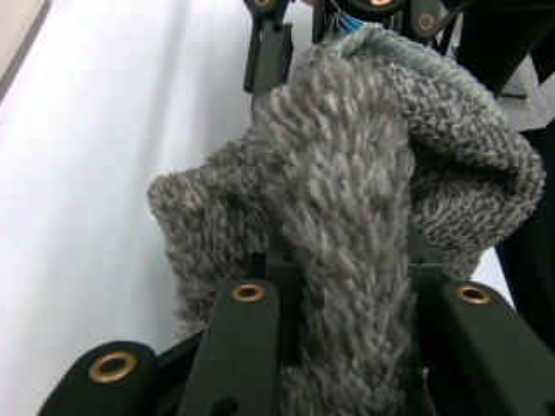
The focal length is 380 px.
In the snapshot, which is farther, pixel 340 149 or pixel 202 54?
pixel 202 54

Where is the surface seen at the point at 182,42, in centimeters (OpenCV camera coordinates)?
(-6.3, -11.1, 25.5)

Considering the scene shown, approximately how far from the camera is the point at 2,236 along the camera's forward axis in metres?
0.181

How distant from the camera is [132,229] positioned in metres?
0.187

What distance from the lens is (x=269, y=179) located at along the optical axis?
0.278 ft

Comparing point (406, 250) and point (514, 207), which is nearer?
point (406, 250)

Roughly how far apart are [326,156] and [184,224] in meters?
0.065

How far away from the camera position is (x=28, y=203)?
190 mm

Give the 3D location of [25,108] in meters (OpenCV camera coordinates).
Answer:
(-0.139, -0.055, 0.217)

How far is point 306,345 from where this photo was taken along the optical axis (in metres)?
0.079

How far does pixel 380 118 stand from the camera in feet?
0.262

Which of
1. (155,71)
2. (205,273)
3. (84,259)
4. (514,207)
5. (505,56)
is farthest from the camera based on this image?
(505,56)

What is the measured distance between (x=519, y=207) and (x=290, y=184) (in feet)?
0.231

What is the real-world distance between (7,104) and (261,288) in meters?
0.217

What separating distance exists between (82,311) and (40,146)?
0.096 m

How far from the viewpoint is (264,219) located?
0.383 feet

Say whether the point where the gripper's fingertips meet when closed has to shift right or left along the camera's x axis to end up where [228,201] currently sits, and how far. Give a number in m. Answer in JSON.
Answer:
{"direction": "left", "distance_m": 0.033}

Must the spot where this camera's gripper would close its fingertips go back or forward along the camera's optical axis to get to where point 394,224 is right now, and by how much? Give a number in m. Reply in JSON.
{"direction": "back", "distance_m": 0.037}

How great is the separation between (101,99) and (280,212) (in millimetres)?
187

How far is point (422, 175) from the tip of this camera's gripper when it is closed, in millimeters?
33

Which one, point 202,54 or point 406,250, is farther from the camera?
point 202,54

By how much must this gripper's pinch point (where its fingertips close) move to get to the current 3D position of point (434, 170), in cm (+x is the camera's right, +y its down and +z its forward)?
(3.1, -1.9, 0.1)

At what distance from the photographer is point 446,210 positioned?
0.369 feet

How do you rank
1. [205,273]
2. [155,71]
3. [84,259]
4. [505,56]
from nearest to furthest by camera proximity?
[205,273], [84,259], [155,71], [505,56]

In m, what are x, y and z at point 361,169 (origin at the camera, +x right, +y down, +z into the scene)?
(0.017, -0.008, 0.076)

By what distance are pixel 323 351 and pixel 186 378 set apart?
0.026m

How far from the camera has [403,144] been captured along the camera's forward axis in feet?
0.264
